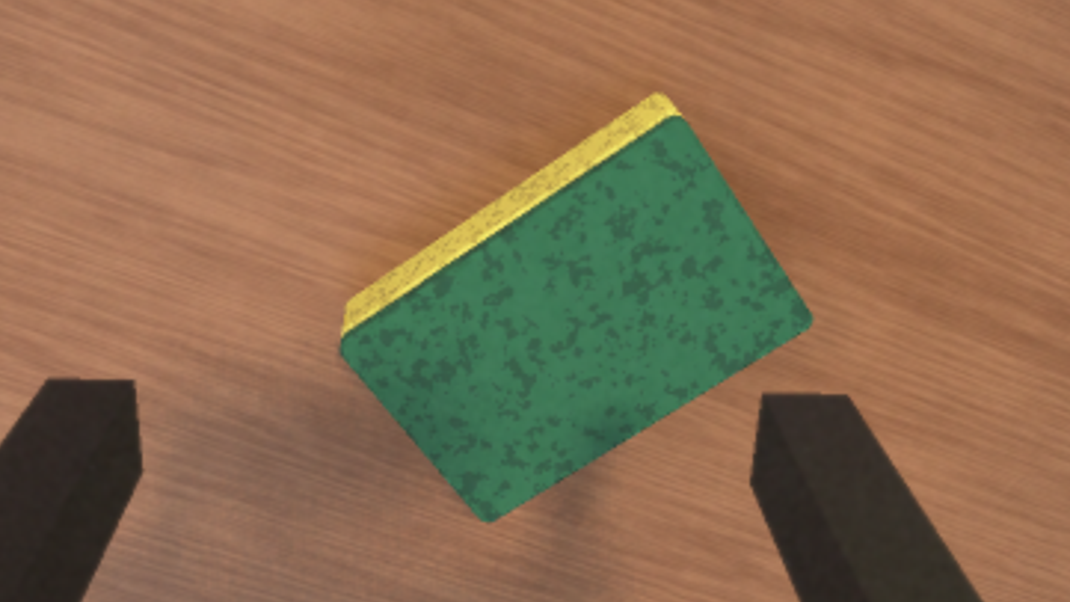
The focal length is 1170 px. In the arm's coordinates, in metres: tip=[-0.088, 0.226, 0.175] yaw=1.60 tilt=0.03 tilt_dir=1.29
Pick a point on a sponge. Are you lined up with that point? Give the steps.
Sponge: pixel (573, 312)
Spot straight below the gripper: (437, 161)
Gap right in the picture ≈ 0.029 m
Gap up in the picture ≈ -0.026 m
Picture right, in the arm's axes = (cos(yaw), sin(yaw)) = (cos(1.60), sin(1.60)) = (-0.029, 1.000)
Picture up, in the arm's axes = (-sin(yaw), cos(yaw)) = (-1.000, -0.029)
Move = gap right × picture right + gap up × picture up = 0.029 × (-0.029, 1.000) + (-0.026) × (-1.000, -0.029) = (0.025, 0.030) m
New position = tip + move = (-0.088, 0.226) + (0.025, 0.030) = (-0.063, 0.256) m
Length of the move = √(0.025² + 0.030²) = 0.039 m
Lined up (within 0.02 m)? 0.039 ≥ 0.02, so no
